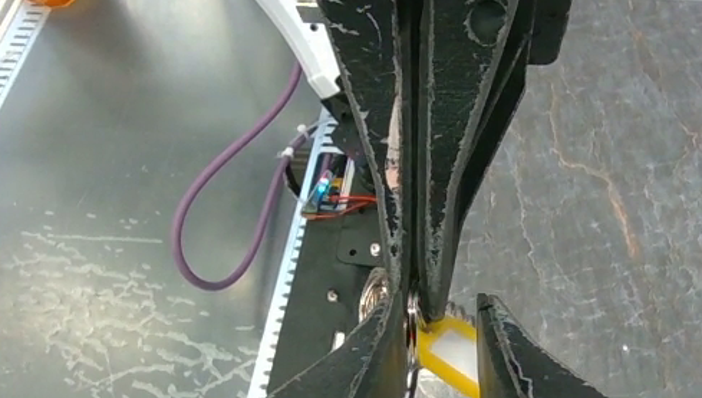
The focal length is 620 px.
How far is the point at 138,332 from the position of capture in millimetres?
545

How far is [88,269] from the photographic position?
58.5 cm

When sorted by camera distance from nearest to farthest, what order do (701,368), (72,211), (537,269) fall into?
(701,368) → (537,269) → (72,211)

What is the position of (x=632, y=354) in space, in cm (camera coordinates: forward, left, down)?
(45.1, -21.9, 12.1)

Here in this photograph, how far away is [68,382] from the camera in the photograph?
53.7 centimetres

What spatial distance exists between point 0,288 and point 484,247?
16.82 inches

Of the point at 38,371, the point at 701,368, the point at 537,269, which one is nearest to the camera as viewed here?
the point at 701,368

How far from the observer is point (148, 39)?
2.311 ft

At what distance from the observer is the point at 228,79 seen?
65.8 cm

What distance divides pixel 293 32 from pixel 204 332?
0.257 meters

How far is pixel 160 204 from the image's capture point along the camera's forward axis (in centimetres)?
60.3

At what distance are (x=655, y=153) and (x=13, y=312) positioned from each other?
58.0 cm

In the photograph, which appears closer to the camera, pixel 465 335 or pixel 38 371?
pixel 465 335

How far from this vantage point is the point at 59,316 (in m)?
0.568

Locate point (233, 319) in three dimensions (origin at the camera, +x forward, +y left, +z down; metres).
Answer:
(0.533, 0.095, 0.101)

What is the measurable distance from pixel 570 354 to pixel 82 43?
0.592 metres

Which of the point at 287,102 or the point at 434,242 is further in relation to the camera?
the point at 287,102

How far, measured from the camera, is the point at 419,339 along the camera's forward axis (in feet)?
0.522

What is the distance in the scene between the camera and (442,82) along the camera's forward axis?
0.133 meters

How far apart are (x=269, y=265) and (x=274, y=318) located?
49 mm

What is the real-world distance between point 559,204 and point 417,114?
1.370 feet

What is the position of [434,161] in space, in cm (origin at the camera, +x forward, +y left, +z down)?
(14.2, -1.9, -0.8)

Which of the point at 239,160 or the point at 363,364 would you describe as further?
the point at 239,160
